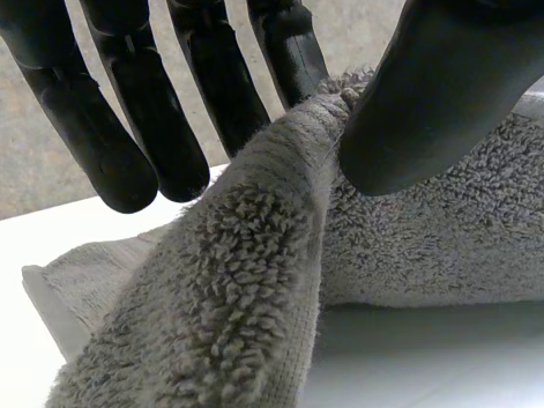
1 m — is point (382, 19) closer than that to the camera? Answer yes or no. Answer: yes
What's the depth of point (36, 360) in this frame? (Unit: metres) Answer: I'd estimate 0.280 m.
